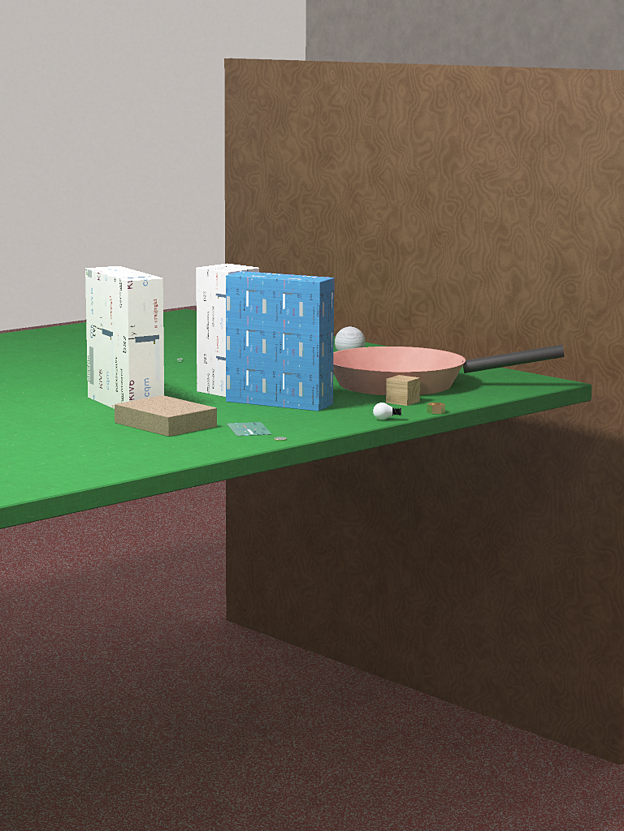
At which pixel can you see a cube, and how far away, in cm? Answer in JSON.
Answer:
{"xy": [403, 389], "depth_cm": 294.1}

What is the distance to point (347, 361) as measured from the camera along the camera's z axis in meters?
3.174

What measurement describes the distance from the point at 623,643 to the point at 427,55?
187.75 inches

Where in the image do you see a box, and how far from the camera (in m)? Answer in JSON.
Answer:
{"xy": [123, 335], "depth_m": 2.838}

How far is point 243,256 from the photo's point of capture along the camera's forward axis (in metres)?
3.930

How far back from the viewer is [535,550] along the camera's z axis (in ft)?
11.270

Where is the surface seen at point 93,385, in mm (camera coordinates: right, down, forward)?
(-357, -48, 2960)

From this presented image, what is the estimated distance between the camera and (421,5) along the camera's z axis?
25.132 feet

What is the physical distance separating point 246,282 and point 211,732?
1023mm

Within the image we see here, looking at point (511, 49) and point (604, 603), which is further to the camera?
point (511, 49)

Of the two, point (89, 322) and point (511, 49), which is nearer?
point (89, 322)

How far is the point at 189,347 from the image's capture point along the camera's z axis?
344.8 cm

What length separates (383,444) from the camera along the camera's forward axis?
2791 mm

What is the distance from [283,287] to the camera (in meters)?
2.879

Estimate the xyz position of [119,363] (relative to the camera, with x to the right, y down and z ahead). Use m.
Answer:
(-0.305, -0.082, 2.865)

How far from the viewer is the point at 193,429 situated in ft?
9.002

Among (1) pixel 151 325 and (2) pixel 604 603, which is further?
(2) pixel 604 603

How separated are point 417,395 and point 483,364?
177 mm

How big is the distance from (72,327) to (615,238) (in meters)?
1.131
